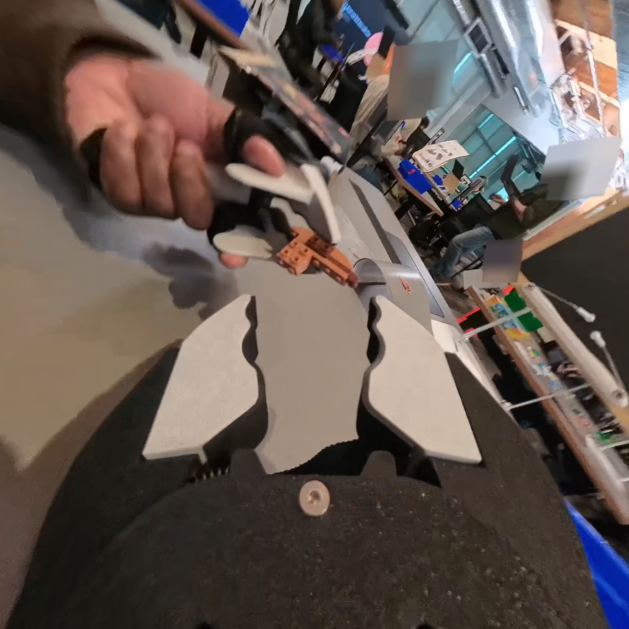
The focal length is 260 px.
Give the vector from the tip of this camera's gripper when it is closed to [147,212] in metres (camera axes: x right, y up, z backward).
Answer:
(-0.109, 0.058, -0.028)

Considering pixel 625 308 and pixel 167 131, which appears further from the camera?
pixel 625 308

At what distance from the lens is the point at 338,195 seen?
607 millimetres

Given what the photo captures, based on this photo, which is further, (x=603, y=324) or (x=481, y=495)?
(x=603, y=324)

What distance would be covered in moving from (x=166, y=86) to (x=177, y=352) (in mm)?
172

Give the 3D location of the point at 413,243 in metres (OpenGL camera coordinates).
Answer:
(1.567, 1.118, -4.160)

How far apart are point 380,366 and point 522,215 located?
344.6 cm

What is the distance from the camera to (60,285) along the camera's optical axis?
0.171 metres

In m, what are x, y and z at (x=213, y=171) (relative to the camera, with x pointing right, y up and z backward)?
(-0.069, 0.097, -0.179)

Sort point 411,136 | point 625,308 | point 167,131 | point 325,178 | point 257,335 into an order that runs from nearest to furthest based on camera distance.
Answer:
point 167,131
point 257,335
point 325,178
point 625,308
point 411,136

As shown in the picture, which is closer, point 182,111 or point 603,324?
point 182,111

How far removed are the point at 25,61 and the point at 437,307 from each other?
654mm

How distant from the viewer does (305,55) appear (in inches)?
130.96

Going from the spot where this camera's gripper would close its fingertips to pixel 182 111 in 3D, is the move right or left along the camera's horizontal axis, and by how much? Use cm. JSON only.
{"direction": "left", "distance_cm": 8.1}

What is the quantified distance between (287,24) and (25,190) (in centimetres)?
460.5

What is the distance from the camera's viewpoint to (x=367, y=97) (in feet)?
6.102

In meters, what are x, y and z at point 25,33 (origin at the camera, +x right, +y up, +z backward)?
(-0.167, 0.163, -0.153)

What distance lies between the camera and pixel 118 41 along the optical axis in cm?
16.7

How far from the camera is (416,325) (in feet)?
0.347

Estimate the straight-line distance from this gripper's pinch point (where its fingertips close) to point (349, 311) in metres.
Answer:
0.228

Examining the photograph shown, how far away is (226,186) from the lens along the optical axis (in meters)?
0.185

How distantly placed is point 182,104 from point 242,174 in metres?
0.071

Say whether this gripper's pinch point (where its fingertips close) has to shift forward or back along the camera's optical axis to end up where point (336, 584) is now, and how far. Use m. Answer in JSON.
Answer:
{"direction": "back", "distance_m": 0.104}

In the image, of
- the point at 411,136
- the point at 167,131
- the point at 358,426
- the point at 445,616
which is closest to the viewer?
the point at 445,616

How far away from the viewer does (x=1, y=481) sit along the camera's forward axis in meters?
0.116

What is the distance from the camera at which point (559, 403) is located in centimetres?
138.1
